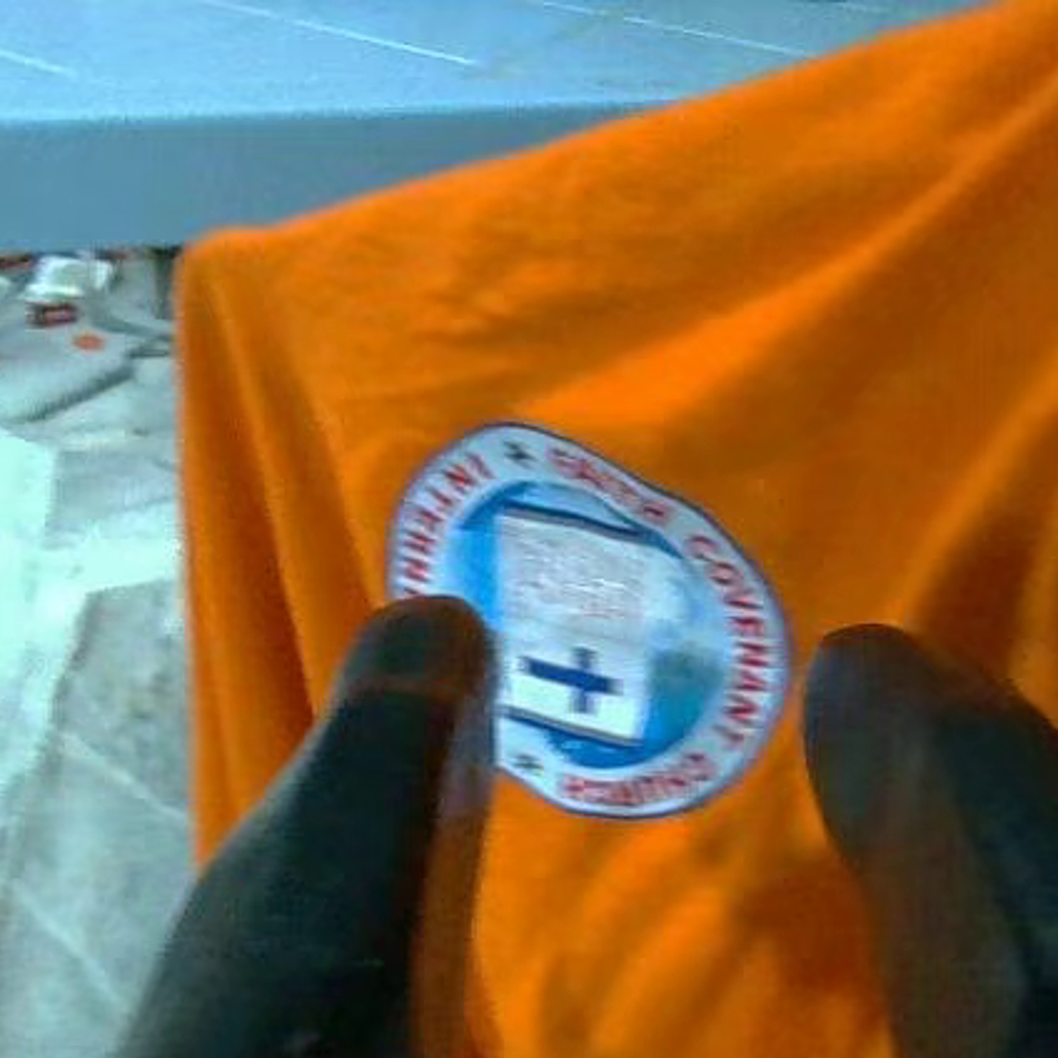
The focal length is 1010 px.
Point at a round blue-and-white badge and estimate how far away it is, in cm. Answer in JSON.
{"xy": [592, 627], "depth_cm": 19.3}
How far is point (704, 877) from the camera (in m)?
0.193
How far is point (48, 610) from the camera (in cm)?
119.1
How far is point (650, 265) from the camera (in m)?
0.158
